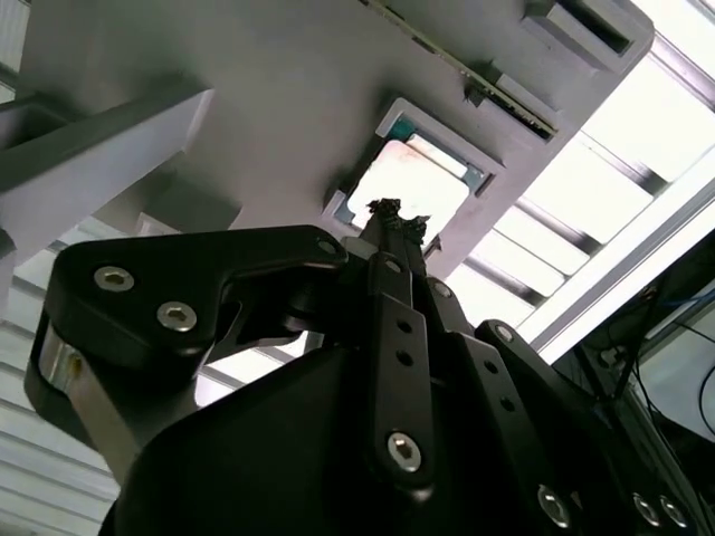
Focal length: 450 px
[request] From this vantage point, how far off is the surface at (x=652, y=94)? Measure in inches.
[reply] approximately 7.3 inches
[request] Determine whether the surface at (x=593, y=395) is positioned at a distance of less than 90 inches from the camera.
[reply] yes
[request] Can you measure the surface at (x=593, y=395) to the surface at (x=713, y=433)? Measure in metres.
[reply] approximately 0.649 metres
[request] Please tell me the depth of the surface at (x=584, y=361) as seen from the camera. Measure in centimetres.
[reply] approximately 109.6 centimetres
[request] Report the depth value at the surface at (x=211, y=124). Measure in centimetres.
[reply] approximately 19.9 centimetres
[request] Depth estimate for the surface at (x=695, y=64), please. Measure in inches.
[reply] approximately 7.1 inches
